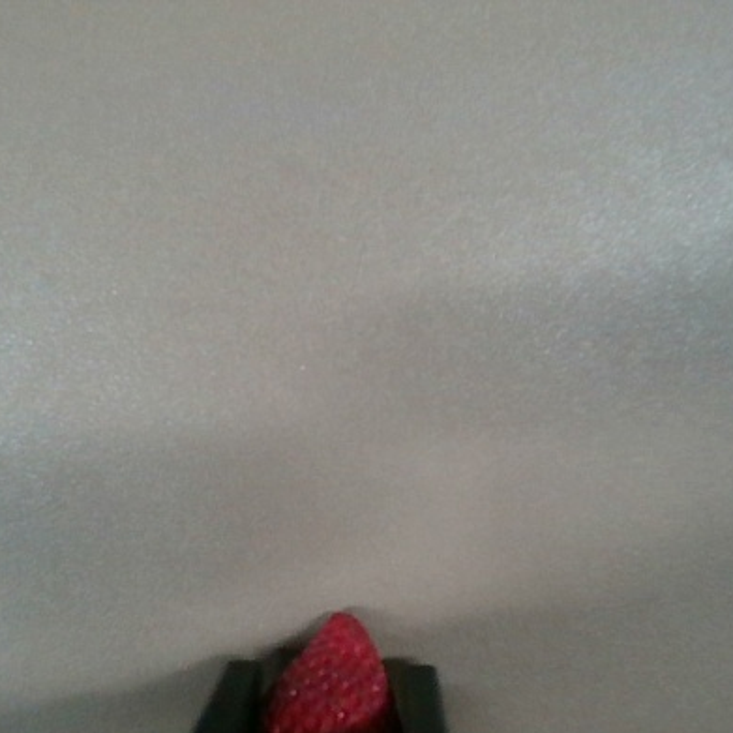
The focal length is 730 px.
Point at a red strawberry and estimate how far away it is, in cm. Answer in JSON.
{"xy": [325, 709], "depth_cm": 13.9}
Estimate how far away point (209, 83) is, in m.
0.145
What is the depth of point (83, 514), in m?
0.155
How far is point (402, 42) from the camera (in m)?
0.145
